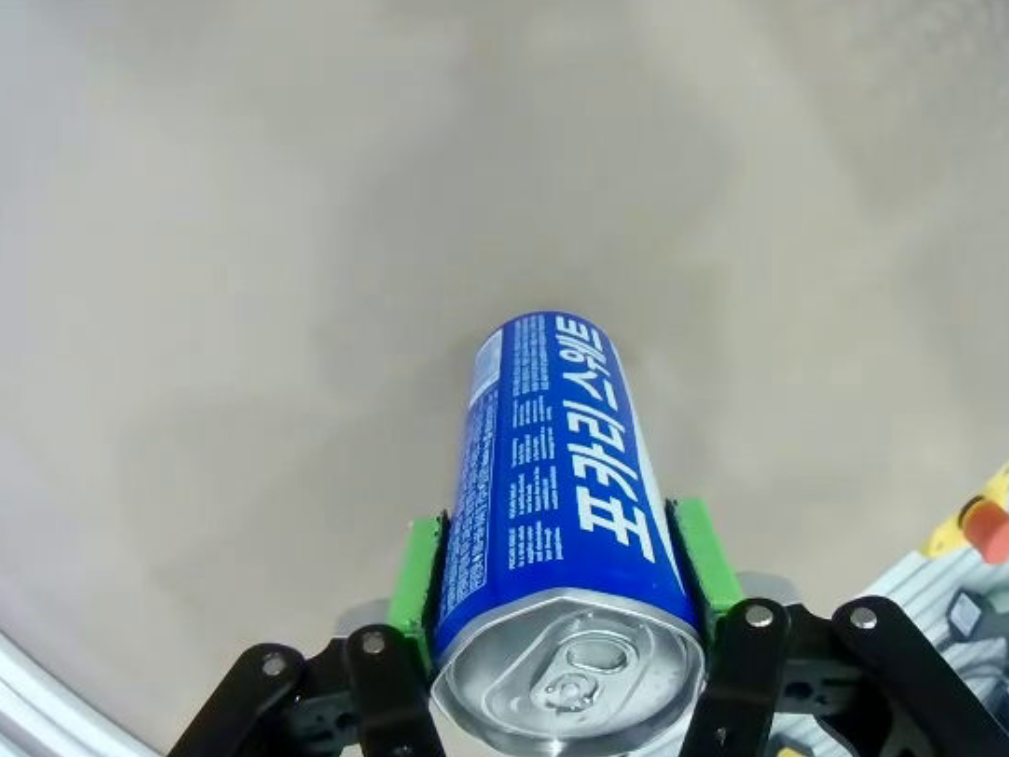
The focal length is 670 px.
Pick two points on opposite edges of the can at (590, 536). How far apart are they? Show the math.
Actual size ≈ 4.5 cm
Edges: (448, 536), (668, 536)
Size in the image = 668 - 448 = 220 px
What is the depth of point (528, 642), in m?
0.110
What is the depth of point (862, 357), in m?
0.264
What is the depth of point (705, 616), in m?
0.116
